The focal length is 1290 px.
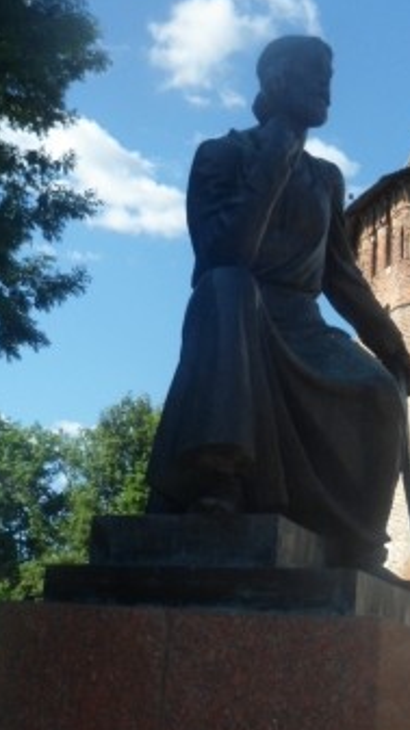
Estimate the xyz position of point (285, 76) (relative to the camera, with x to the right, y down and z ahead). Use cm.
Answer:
(27, -97, 433)

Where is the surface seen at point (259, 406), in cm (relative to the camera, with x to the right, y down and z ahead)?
(16, 12, 378)

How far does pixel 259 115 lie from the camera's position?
4.41m

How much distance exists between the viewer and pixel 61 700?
11.2 ft

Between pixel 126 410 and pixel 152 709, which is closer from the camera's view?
pixel 152 709

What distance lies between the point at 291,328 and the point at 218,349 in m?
0.52

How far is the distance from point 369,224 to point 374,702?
28230 millimetres

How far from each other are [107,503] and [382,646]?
128 ft

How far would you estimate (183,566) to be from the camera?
3.50m

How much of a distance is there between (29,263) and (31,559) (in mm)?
28604

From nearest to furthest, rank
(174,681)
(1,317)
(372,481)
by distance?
(174,681), (372,481), (1,317)

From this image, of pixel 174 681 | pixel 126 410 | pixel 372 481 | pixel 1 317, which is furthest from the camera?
pixel 126 410

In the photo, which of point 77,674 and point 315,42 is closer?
point 77,674

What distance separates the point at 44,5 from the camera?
1390cm

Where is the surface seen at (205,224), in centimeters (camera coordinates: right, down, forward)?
(0, -44, 408)

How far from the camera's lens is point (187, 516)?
360cm

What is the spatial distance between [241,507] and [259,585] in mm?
384

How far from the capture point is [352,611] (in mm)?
3244

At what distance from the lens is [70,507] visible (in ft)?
143

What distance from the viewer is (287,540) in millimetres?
3528

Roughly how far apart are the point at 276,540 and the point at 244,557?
0.33 ft

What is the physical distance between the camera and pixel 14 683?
11.4 feet

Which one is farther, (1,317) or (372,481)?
(1,317)
